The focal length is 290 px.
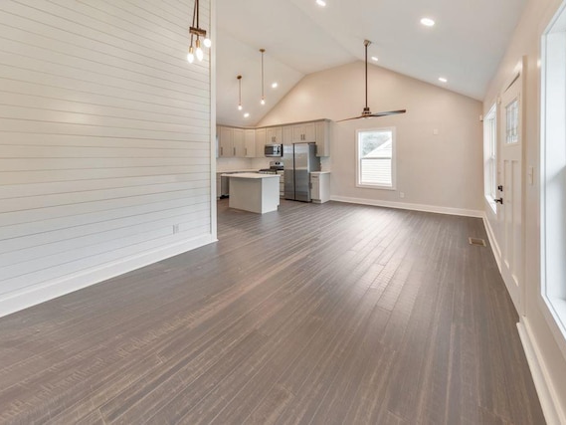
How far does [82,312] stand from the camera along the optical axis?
2.45m

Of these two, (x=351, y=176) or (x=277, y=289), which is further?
(x=351, y=176)

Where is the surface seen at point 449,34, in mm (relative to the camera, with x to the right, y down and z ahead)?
(1915, -2055, 3340)

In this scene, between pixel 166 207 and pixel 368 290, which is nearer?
pixel 368 290

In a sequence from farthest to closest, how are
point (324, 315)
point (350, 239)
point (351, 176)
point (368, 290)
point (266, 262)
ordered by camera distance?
point (351, 176) → point (350, 239) → point (266, 262) → point (368, 290) → point (324, 315)

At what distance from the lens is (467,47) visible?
347 centimetres

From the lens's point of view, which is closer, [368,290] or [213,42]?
[368,290]

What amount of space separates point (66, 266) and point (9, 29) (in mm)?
2054

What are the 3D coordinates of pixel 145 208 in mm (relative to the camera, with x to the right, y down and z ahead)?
(-1672, -49, 3514)

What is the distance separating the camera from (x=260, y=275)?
3210 millimetres

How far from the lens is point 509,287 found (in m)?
2.65

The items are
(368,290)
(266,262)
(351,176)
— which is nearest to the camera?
(368,290)

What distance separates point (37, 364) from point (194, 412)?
45.6 inches

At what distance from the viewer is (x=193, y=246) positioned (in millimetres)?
4169

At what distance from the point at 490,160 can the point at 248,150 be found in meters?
7.15

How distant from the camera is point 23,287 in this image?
2.52 meters

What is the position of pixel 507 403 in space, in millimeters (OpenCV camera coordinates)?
(1146, 974, 1477)

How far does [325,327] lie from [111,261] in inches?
97.0

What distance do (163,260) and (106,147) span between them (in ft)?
4.90

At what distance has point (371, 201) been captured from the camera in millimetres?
7849

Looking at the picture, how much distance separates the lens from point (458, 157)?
638 cm

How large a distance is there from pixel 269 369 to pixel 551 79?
2257 mm

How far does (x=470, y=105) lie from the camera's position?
20.1 ft
